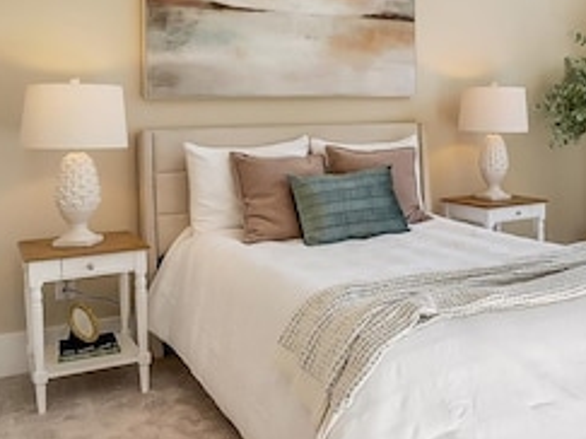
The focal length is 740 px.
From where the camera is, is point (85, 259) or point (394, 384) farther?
point (85, 259)

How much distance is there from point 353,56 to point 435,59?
0.61 meters

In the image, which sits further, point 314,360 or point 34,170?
point 34,170

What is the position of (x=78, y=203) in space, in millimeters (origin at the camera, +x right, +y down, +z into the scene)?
(-885, -80, 3465)

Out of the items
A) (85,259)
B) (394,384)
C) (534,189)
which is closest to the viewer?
(394,384)

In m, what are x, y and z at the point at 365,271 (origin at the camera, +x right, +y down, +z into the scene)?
(0.27, 0.19, 2.72)

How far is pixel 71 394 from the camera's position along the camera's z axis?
3.53m

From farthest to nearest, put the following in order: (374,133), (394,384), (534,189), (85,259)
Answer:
(534,189), (374,133), (85,259), (394,384)

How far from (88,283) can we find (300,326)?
1939 mm

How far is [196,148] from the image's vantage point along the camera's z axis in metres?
3.74

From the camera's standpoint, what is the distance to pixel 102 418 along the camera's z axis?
324 cm

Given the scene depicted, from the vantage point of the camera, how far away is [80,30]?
12.4ft

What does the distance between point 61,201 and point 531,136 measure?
10.0 ft

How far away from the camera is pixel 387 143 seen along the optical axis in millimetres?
4177

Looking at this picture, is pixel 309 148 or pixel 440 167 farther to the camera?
pixel 440 167

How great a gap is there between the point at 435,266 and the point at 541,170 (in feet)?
8.66

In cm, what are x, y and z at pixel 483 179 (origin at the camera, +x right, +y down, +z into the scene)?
(125, -26, 471)

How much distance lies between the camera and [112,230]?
12.8ft

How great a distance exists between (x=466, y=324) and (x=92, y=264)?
1.81m

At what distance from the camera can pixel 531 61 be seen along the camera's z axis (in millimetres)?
4851

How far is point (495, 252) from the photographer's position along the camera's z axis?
290 centimetres

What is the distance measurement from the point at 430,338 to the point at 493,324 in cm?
21

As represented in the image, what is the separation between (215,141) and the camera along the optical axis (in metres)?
3.89
